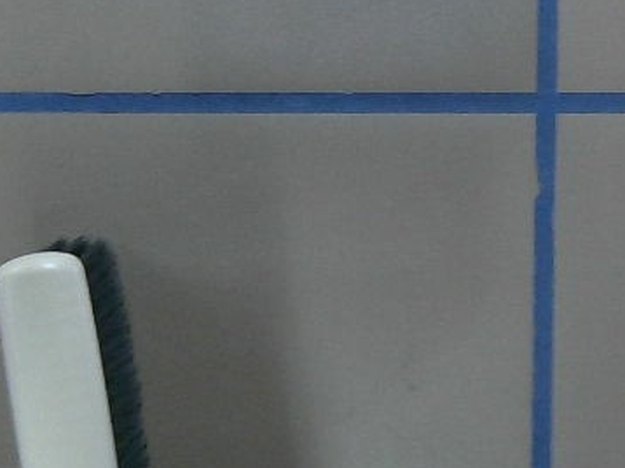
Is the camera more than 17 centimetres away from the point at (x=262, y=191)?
Yes.
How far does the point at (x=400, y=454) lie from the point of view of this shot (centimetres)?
39.5
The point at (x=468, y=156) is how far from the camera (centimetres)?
38.8
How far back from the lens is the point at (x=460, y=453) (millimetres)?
393
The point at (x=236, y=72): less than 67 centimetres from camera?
Yes.
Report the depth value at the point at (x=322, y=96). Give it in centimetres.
39.2
